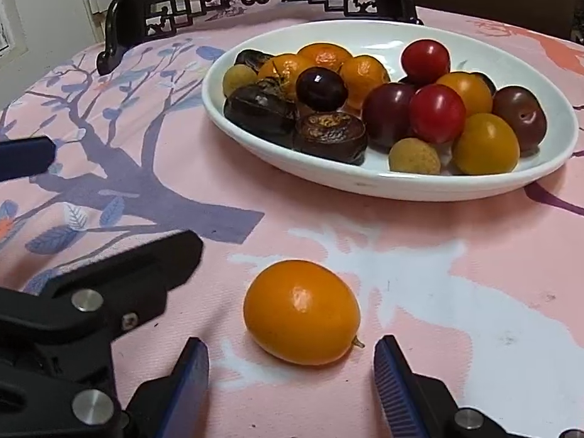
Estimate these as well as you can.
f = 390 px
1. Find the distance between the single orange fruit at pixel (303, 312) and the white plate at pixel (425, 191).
7.6 cm
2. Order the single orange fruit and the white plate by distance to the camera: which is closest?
the single orange fruit
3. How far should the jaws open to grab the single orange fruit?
4.1 cm
